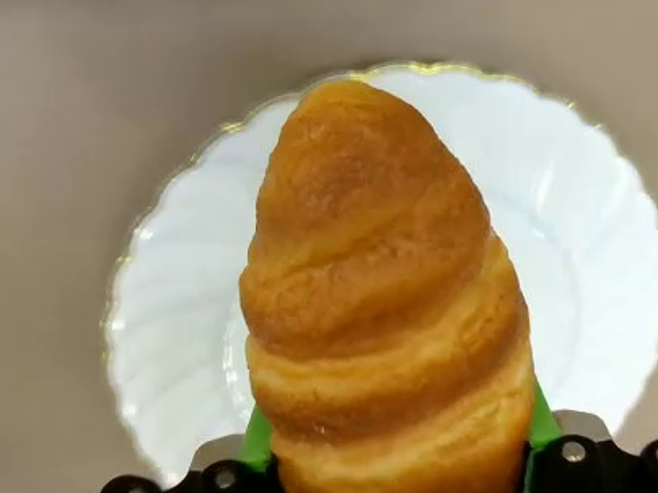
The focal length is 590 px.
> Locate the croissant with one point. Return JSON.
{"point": [383, 313]}
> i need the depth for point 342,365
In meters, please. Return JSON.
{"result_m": 0.097}
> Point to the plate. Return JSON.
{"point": [179, 295]}
